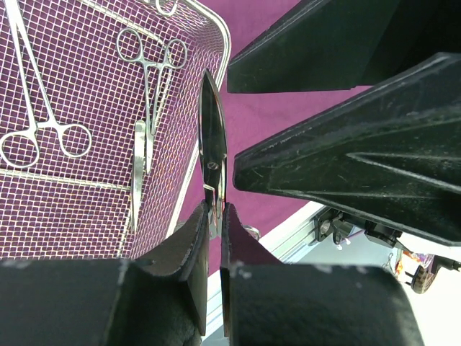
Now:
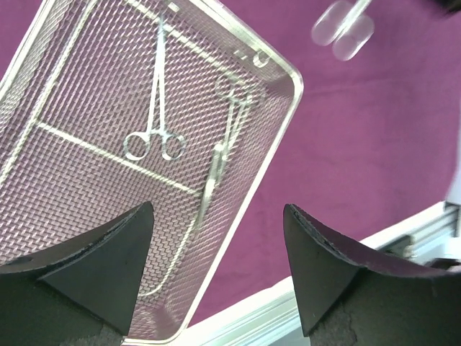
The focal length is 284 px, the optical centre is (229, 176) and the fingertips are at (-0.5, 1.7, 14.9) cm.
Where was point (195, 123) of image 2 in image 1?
[101, 102]
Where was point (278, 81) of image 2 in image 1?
[201, 31]
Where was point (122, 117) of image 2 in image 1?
out of view
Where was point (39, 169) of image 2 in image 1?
out of view
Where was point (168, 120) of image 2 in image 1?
[59, 104]
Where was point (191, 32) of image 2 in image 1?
out of view
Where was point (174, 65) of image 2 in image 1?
[45, 24]
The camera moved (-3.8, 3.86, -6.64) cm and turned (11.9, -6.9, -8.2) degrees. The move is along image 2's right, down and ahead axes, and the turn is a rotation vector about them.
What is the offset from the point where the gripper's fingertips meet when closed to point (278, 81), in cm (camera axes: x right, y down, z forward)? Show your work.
In image 1: (201, 31)
Lens distortion: small
With the camera's turn undone = (201, 31) rotated by (-11.9, 6.9, 8.2) degrees = (251, 99)
Disparity in x = 251 - 278 = -27 px
Pixels from centre = 251 - 229 = 22 px
Depth = (focal length × move right - pixels from centre × move ahead) / disparity = (284 × (-3.8) - 22 × (-6.64)) / (-27) = (-1079.2 - (-146.08)) / (-27) = -933.12 / (-27) = 34.6 cm
Right of the camera = (x - centre x) × depth / focal length = (278 - 229) × 34.6 / 284 = 6.0 cm
Down from the camera = (y - centre y) × depth / focal length = (81 - 176) × 34.6 / 284 = -11.6 cm
Offset = (right, down, depth) - fingertips = (6.0, -11.6, 34.6) - (-0.5, 1.7, 14.9) = (6.5, -13.3, 19.7) cm
Between the fingers? no
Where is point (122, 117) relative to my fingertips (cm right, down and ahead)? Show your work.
In image 1: out of view, so can't triangulate
Depth by eye ≈ 30.6 cm
Right of the camera = (x - centre x) × depth / focal length = (122 - 229) × 30.6 / 284 = -11.5 cm
Down from the camera = (y - centre y) × depth / focal length = (117 - 176) × 30.6 / 284 = -6.4 cm
Offset = (right, down, depth) - fingertips = (-11.5, -6.4, 30.6) - (-0.5, 1.7, 14.9) = (-11.0, -8.1, 15.7) cm
Between the fingers? no
